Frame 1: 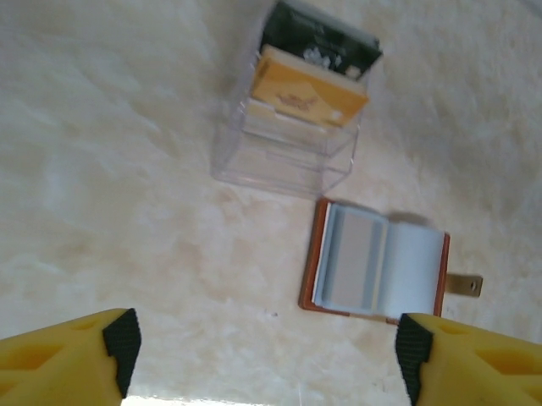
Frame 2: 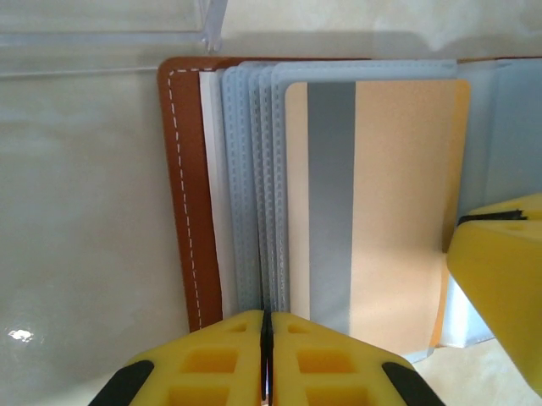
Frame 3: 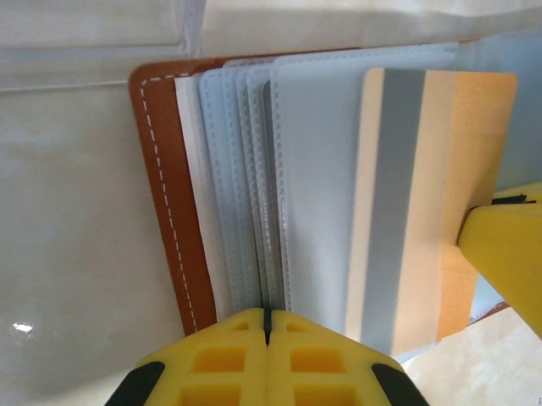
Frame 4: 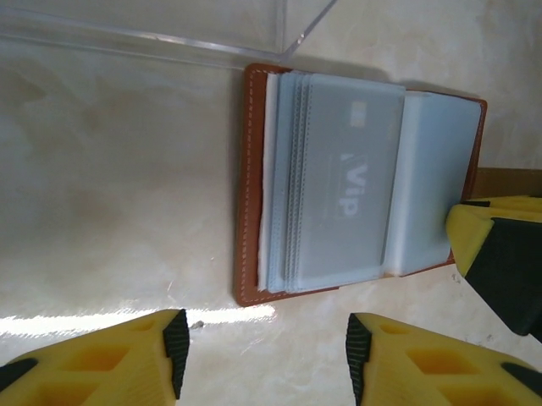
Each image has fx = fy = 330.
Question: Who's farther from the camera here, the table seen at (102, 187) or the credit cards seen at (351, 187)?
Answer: The credit cards.

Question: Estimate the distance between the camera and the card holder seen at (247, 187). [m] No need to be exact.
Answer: About 0.14 metres.

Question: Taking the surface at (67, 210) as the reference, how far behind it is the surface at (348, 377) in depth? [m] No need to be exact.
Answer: About 0.08 metres.

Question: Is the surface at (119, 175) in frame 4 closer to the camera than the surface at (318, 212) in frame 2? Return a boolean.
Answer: False

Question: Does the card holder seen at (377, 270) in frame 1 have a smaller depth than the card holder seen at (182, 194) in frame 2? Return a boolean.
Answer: False

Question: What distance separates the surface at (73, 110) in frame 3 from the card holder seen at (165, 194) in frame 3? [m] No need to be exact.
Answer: About 0.03 metres.

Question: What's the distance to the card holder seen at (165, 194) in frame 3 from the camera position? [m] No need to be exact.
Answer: About 0.08 metres.

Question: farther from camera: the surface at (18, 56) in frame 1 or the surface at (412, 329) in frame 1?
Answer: The surface at (18, 56) in frame 1.

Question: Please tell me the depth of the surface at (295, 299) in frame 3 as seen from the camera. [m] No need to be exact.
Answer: About 0.09 metres.

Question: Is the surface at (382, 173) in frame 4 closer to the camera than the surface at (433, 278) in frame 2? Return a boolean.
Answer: False

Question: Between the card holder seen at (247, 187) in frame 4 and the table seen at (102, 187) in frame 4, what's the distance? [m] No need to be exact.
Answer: About 0.05 metres.

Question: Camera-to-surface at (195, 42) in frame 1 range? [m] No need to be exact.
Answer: About 0.28 metres.

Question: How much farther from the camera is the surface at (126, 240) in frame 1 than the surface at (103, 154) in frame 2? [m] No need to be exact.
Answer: 0.16 metres.

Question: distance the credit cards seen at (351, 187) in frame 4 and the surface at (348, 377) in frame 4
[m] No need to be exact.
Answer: About 0.12 metres.

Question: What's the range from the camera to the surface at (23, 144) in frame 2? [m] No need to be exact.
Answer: About 0.07 metres.

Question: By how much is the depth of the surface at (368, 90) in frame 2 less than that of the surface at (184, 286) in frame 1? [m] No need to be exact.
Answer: 0.17 metres.

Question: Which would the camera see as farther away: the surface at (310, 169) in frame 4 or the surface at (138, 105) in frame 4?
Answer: The surface at (310, 169) in frame 4.

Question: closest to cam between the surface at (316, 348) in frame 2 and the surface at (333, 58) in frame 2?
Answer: The surface at (316, 348) in frame 2.

